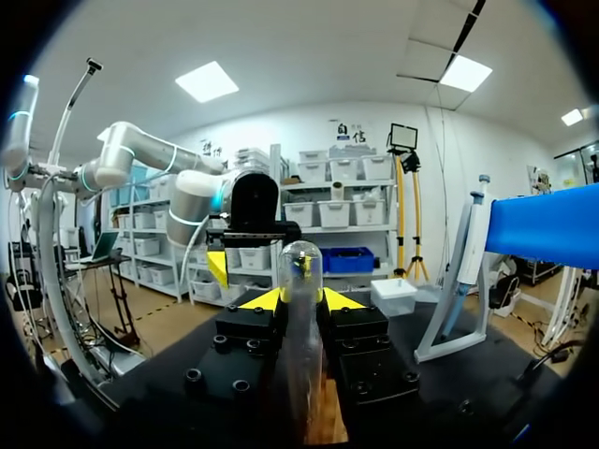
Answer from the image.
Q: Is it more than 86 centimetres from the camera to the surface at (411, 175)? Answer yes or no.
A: yes
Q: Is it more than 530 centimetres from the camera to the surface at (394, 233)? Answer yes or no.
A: no
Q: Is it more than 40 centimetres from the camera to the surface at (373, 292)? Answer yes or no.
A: yes
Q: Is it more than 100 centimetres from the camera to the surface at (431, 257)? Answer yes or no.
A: yes
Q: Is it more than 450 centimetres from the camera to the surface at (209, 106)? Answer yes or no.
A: no
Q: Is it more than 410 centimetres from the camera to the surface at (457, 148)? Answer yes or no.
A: no
